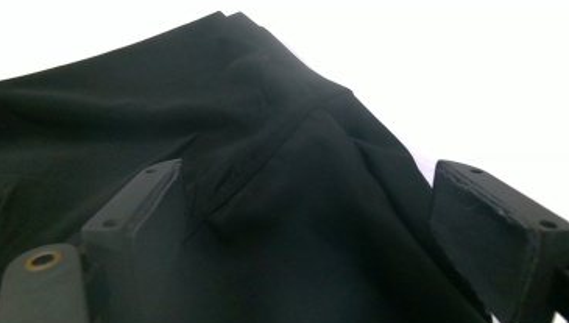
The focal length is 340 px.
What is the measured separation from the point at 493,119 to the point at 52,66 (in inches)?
11.20

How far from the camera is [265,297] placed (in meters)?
0.13

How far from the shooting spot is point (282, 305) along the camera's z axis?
0.13 meters

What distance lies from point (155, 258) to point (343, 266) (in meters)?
0.09

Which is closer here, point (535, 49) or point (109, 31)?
point (535, 49)

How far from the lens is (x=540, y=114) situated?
7.18 inches

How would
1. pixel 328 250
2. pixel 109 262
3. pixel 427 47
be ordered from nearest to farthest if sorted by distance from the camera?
pixel 109 262 → pixel 328 250 → pixel 427 47

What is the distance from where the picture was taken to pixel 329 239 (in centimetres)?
15.3

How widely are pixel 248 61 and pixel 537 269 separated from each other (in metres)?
0.18

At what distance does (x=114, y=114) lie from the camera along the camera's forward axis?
0.635 ft

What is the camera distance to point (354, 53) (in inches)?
8.62

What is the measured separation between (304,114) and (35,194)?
148mm

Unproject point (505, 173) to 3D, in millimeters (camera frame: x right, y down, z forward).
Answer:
(106, 6, 164)

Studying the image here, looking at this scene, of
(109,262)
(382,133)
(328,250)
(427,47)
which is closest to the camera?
(109,262)

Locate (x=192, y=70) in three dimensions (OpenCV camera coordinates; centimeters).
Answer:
(-6.0, -5.9, 21.8)

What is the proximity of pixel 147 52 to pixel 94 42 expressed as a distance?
53 millimetres

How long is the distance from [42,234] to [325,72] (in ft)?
0.58

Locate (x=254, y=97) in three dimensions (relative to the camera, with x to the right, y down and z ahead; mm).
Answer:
(-17, -37, 198)

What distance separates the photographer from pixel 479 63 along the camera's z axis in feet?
0.68

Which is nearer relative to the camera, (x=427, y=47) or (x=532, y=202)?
(x=532, y=202)

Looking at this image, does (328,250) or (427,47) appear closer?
(328,250)

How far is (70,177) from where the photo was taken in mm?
178

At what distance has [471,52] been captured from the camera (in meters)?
0.21
